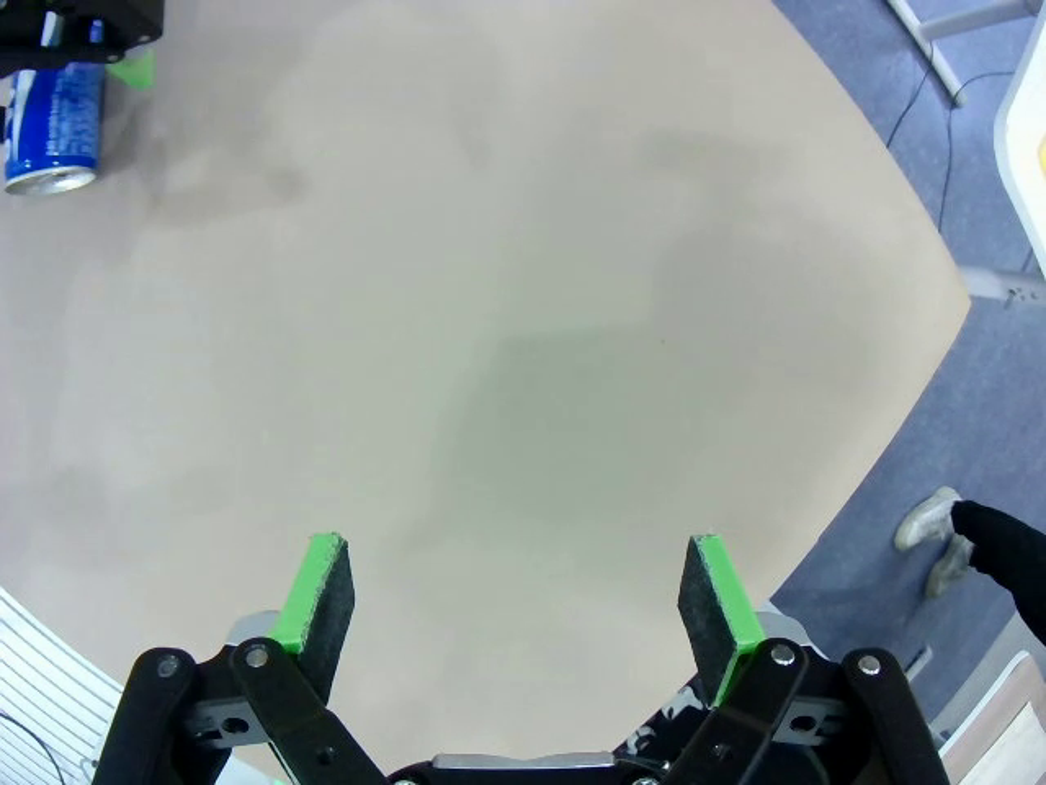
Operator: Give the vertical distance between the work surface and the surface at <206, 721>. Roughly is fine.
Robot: 22 cm.
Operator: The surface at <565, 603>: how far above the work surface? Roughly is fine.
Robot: 0 cm.
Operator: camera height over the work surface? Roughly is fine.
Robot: 29 cm.
